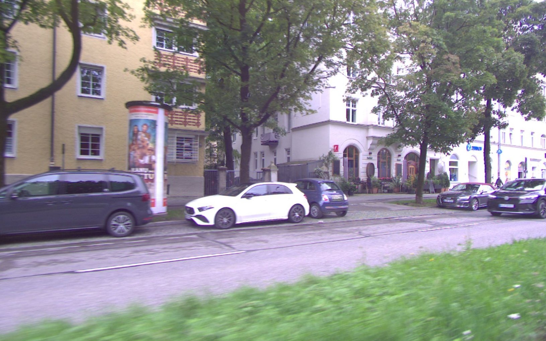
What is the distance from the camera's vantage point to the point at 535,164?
4498 centimetres

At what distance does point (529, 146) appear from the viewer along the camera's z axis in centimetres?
4410

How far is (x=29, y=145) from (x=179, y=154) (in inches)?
282

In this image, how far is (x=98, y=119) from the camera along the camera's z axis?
55.4 feet

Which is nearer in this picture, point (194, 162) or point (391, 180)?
point (194, 162)

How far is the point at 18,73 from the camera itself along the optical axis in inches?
596

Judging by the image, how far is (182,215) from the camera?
12026 millimetres

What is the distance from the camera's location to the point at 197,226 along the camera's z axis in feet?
32.6

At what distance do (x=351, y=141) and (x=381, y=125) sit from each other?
3224 mm

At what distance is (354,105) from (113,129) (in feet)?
60.2

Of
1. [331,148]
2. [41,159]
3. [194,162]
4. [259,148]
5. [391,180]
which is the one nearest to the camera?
[41,159]

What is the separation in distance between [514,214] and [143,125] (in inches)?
576

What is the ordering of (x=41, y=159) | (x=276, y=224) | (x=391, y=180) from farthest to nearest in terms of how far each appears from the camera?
(x=391, y=180), (x=41, y=159), (x=276, y=224)

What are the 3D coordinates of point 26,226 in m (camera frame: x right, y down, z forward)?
(-5.70, 1.25, 7.51)

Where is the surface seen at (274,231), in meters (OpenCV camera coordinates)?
(0.04, 1.63, 9.11)

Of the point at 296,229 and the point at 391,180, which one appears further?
the point at 391,180

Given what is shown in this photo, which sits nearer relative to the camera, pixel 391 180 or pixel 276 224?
pixel 276 224

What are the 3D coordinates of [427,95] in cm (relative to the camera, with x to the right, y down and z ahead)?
(748, -347, 1616)

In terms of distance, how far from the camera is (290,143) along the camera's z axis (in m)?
31.4

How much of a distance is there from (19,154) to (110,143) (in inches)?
154

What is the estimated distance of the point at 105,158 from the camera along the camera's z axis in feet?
56.1

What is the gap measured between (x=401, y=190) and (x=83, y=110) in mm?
23437

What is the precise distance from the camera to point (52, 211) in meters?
7.73
